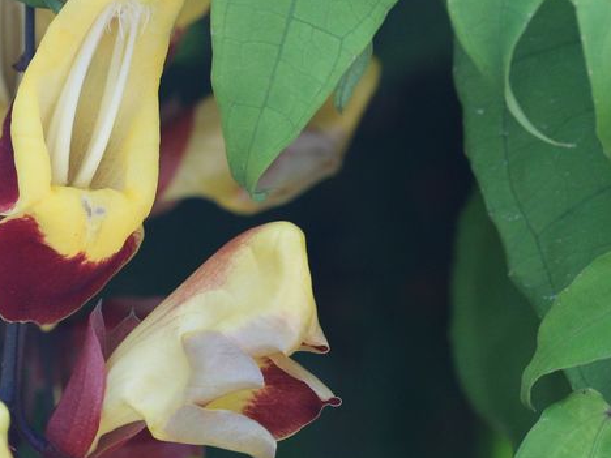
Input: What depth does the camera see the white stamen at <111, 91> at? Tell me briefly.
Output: The depth is 29 cm.
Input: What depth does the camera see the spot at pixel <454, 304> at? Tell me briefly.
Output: The depth is 35 cm.
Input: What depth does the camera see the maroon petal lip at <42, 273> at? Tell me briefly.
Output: The depth is 28 cm.
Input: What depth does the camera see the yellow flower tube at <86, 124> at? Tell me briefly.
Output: The depth is 29 cm.
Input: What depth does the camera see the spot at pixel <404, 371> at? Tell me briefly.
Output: The depth is 36 cm.
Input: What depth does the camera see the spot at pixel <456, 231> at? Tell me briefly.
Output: The depth is 36 cm.
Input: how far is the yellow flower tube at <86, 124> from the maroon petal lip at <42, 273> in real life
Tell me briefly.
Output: 2 cm or so.
